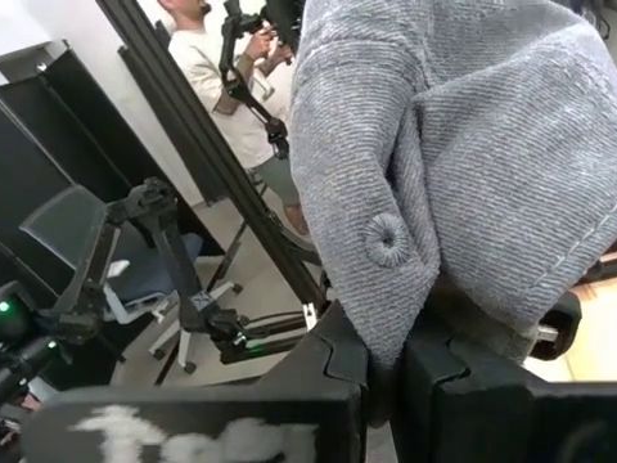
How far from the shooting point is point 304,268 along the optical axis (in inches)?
28.69

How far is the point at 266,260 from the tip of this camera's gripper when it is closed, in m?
3.039

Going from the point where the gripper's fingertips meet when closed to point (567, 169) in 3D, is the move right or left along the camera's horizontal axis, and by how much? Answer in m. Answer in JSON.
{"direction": "right", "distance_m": 0.033}

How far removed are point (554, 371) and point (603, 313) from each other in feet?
0.390

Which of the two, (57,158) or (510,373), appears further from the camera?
(57,158)

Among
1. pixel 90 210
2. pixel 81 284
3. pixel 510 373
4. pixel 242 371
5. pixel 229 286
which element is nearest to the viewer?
pixel 510 373

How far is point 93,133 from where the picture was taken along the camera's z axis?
9.765ft

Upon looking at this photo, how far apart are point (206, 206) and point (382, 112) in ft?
15.492

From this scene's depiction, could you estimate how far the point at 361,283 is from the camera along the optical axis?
7.8 cm

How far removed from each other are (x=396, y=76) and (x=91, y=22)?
409.1 centimetres

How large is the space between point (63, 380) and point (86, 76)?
188.4 centimetres

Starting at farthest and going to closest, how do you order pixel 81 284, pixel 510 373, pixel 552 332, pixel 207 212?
pixel 207 212
pixel 81 284
pixel 552 332
pixel 510 373

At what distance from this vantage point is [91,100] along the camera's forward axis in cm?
286.9

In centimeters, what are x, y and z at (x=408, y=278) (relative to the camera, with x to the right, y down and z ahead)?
(1.9, 0.9, 7.7)

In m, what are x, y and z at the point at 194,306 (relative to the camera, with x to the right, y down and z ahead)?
(-0.220, 0.146, 0.833)

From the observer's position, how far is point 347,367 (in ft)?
0.204

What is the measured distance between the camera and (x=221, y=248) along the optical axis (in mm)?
3615

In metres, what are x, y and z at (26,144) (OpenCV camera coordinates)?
(-1.659, -0.513, 2.562)

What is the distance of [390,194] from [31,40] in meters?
4.036

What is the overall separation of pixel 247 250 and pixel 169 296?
1.157m

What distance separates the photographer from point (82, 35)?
3.429m

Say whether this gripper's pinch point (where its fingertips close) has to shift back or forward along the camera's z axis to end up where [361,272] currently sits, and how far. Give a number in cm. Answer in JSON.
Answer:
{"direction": "back", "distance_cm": 3.1}

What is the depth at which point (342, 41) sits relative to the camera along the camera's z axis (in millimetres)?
83

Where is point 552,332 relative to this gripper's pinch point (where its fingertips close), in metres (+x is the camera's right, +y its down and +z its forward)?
(0.160, 0.057, 0.184)

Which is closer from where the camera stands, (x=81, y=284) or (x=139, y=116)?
(x=81, y=284)

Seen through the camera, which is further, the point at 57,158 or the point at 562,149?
the point at 57,158

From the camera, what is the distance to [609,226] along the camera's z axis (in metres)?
0.080
